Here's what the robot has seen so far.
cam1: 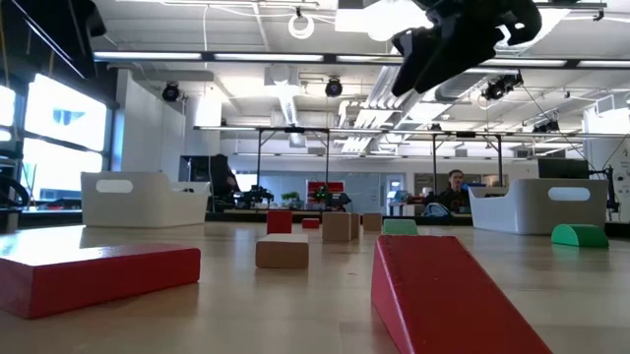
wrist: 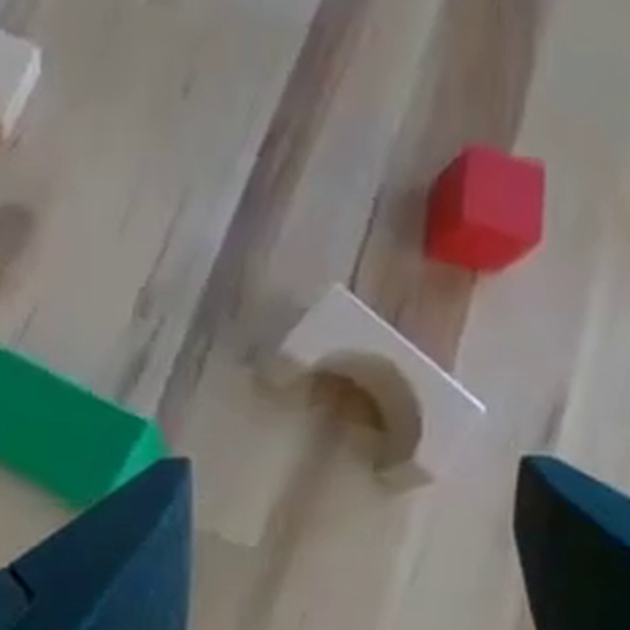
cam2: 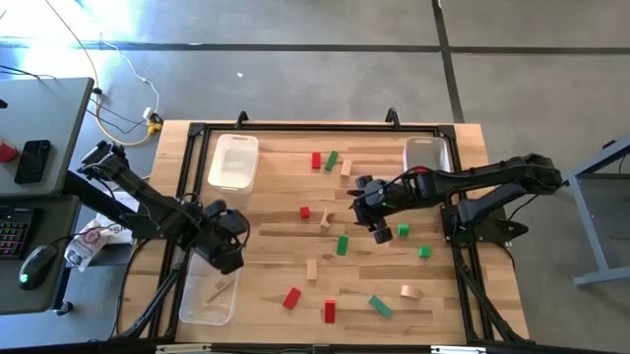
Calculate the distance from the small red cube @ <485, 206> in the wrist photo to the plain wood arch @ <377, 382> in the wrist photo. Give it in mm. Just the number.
68
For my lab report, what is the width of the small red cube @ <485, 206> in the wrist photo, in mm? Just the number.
39
